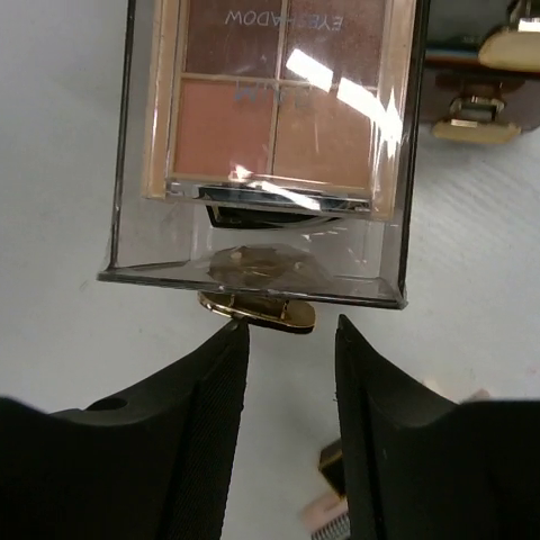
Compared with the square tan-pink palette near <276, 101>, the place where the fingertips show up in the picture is lower.
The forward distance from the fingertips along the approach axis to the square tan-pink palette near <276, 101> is 2.2 centimeters.
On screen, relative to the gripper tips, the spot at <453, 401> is lower.
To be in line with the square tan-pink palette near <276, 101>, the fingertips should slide 0.2 centimeters left.
